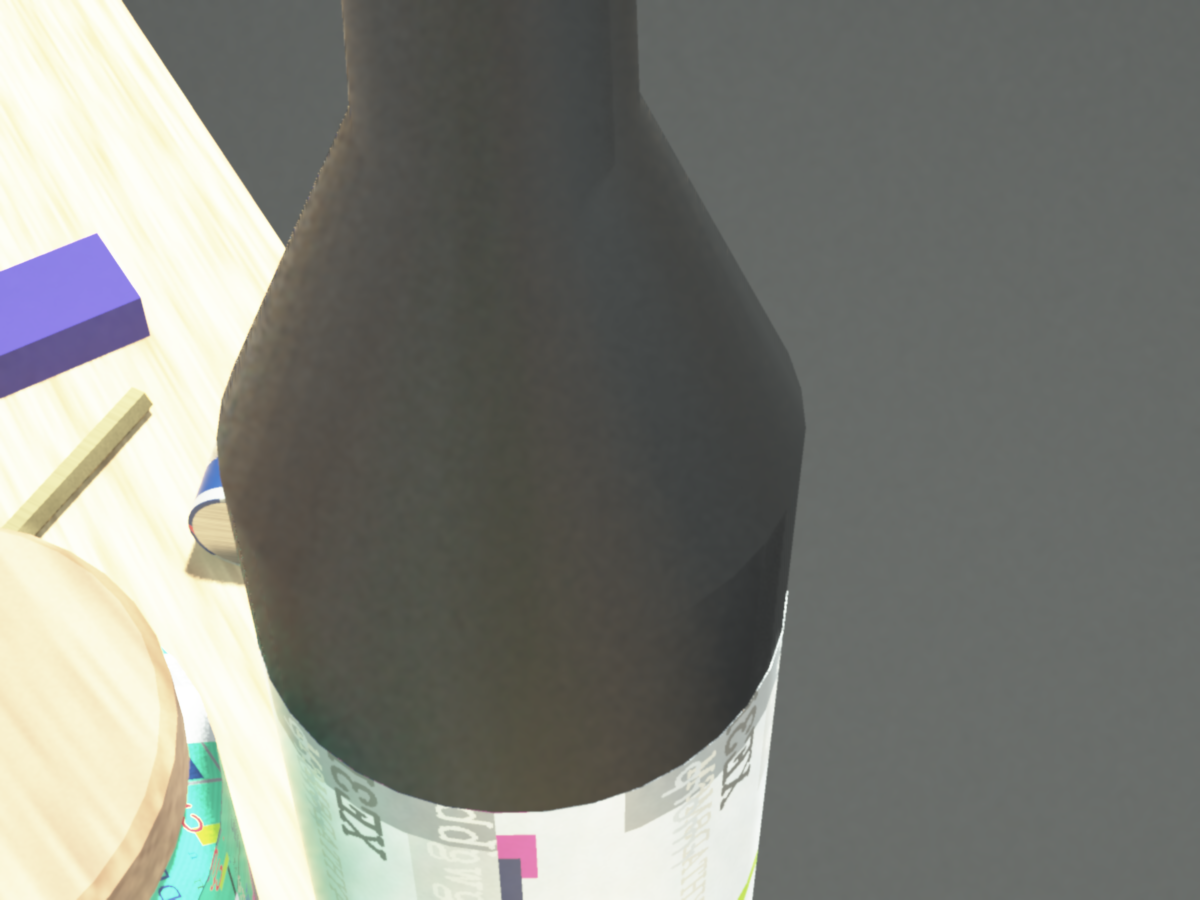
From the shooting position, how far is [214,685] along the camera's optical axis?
0.458m

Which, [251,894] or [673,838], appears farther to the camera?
[251,894]

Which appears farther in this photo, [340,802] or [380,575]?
[340,802]

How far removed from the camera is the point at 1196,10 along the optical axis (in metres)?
1.582

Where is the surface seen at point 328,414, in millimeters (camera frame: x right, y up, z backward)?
(-31, 4, -233)

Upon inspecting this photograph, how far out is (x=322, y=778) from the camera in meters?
0.281

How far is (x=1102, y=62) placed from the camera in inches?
60.70

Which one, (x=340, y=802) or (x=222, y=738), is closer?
(x=340, y=802)

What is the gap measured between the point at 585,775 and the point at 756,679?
1.15 inches

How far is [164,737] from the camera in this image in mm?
274

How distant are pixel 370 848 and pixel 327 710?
0.105ft

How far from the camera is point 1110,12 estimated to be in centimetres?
158.1

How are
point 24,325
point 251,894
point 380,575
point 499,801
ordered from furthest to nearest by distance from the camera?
point 24,325 > point 251,894 > point 499,801 > point 380,575

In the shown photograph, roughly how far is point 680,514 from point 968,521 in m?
1.043

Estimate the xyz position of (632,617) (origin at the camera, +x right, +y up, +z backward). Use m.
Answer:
(0.004, -0.020, -0.240)

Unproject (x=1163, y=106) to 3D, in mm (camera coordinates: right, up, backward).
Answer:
(418, 255, -1509)

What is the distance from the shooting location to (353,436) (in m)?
0.231

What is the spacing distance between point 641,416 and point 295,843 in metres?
0.231

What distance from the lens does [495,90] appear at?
203 millimetres

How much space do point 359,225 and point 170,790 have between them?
0.302ft

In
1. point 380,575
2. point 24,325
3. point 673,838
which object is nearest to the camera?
point 380,575

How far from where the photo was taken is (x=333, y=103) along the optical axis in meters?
1.513

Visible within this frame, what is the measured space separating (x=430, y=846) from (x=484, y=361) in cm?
8.5
